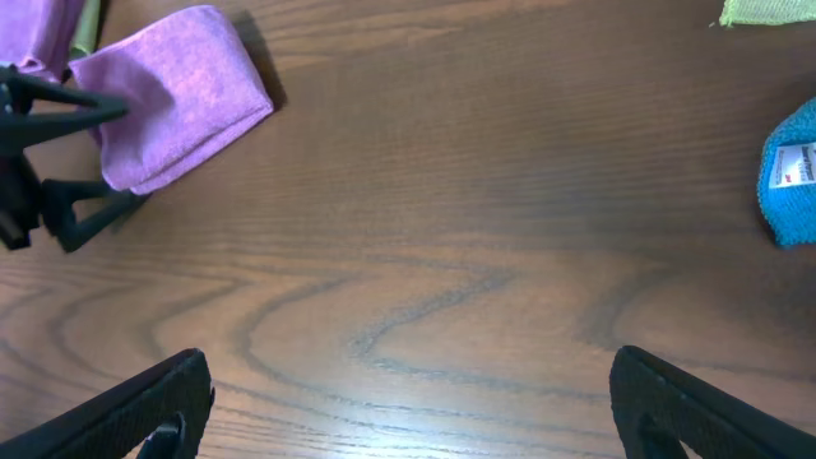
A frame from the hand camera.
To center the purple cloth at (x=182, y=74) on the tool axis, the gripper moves 18cm to the left and 5cm up.
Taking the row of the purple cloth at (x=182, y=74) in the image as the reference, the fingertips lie below it.
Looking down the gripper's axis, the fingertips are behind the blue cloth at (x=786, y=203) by 12cm.
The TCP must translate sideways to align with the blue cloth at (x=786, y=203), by 19cm to the right.
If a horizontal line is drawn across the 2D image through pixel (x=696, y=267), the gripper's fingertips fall below it.
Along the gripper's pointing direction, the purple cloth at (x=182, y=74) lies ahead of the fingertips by 28cm.
